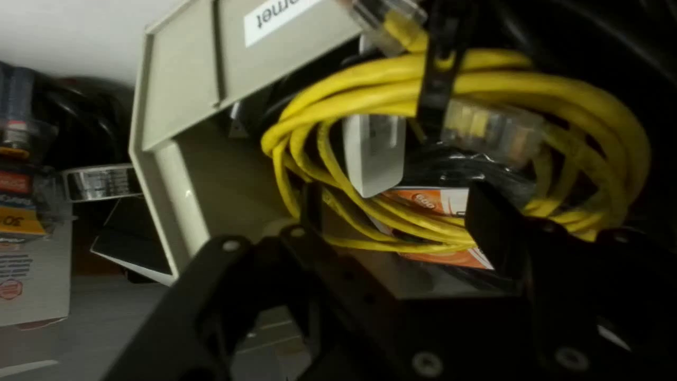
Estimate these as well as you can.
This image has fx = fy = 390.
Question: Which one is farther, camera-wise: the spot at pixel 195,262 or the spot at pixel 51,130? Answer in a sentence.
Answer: The more distant is the spot at pixel 51,130.

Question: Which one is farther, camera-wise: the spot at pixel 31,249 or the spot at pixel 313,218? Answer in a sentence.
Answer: The more distant is the spot at pixel 31,249.

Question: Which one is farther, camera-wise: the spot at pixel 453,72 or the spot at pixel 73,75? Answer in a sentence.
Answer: The more distant is the spot at pixel 73,75.

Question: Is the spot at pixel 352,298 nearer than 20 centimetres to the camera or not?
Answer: yes

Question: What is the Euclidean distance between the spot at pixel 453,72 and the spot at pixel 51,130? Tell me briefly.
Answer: Close to 24.6 centimetres.

